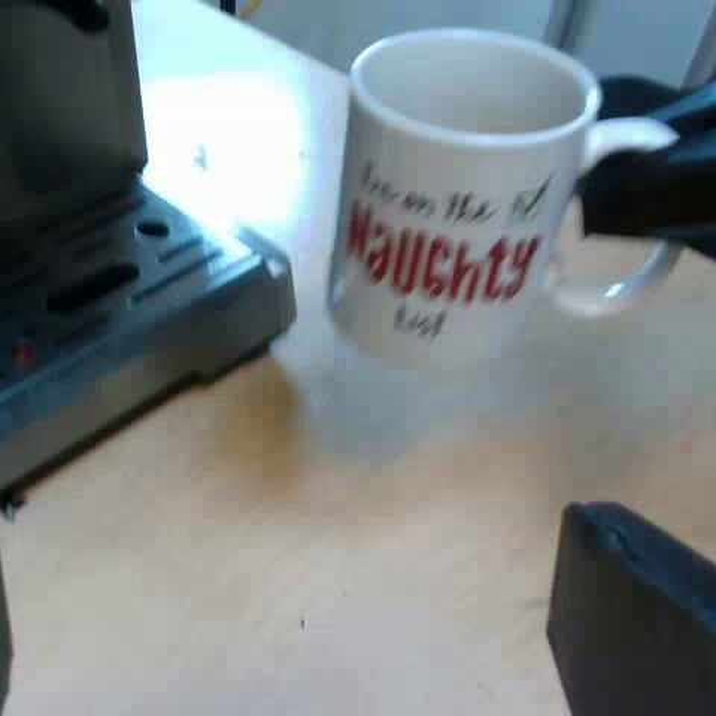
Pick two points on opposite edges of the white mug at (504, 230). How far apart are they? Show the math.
True size ~ 11.1 cm
Edges: (504, 35), (504, 346)
Size in pixels = 346 - 35 = 311 px
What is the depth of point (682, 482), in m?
0.482
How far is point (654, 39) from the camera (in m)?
1.264
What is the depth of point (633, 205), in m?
0.297
